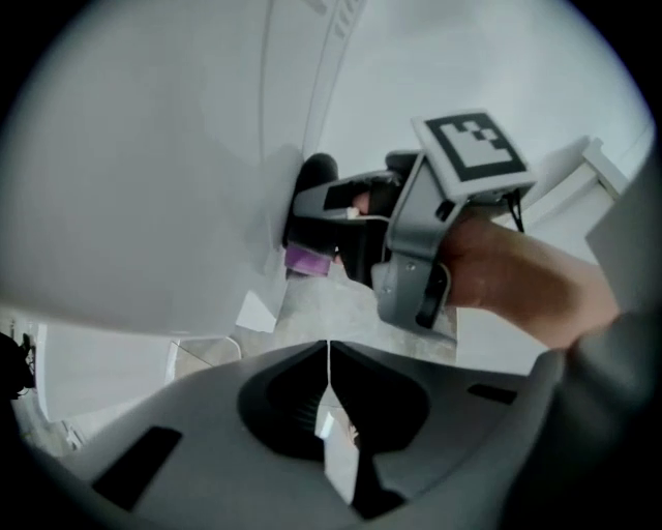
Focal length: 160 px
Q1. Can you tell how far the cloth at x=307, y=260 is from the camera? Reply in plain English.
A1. The camera sees the cloth at x=307, y=260 at a depth of 157 millimetres.

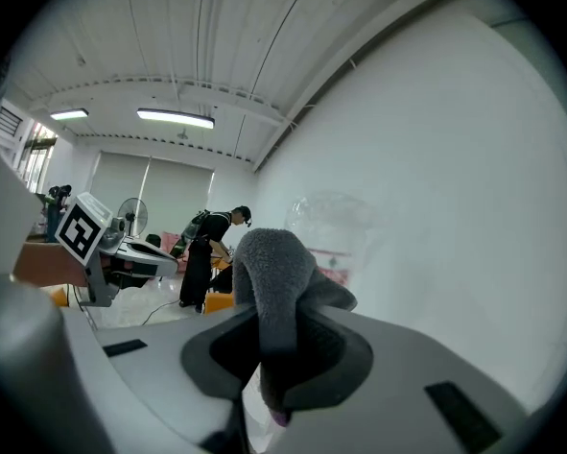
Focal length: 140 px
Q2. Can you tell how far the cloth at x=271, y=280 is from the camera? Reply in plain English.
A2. The camera sees the cloth at x=271, y=280 at a depth of 84 millimetres.

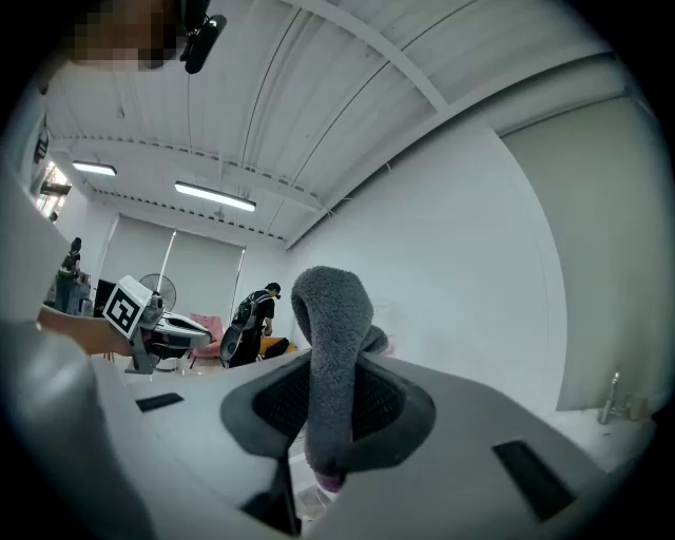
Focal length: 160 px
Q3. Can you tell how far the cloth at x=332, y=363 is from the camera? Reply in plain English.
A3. The camera sees the cloth at x=332, y=363 at a depth of 79 millimetres.

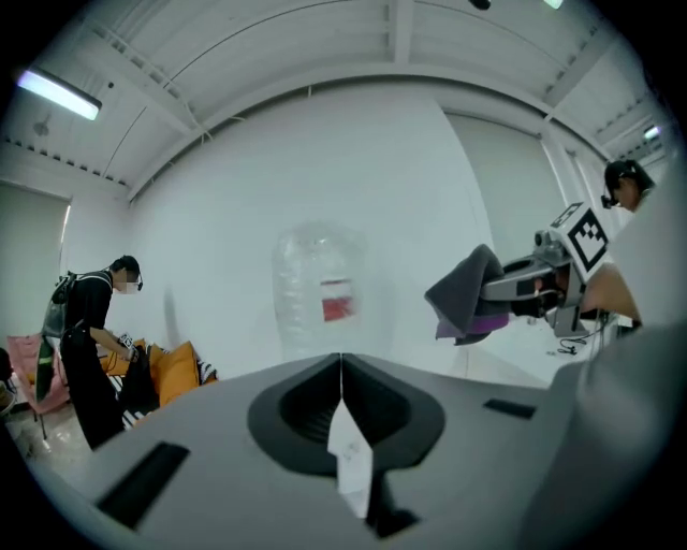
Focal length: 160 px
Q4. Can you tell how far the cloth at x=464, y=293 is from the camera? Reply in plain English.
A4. The camera sees the cloth at x=464, y=293 at a depth of 200 millimetres.

